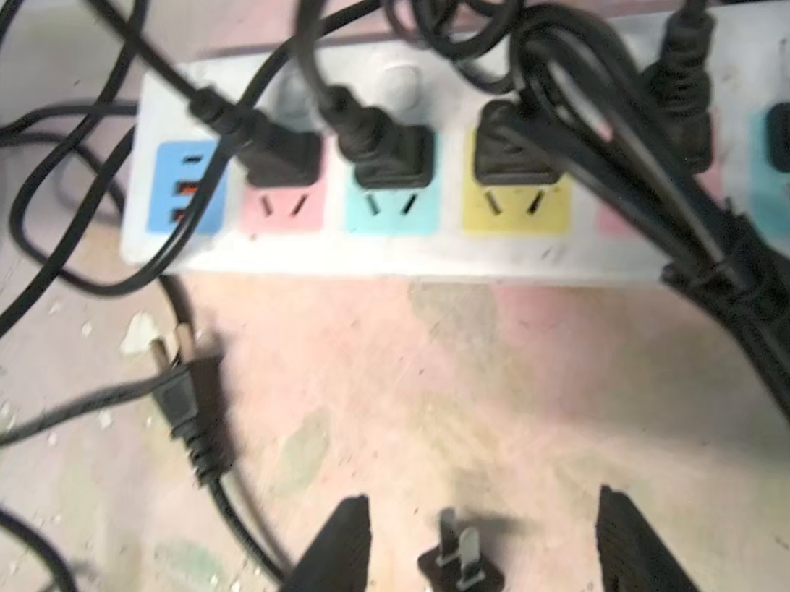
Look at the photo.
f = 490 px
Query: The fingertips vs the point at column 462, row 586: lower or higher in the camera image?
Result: Higher
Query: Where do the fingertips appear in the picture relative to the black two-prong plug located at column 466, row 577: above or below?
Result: Above
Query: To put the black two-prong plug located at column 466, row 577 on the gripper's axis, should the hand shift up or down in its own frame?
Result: Down
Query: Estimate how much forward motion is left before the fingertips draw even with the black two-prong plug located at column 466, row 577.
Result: Approx. 2.9 centimeters
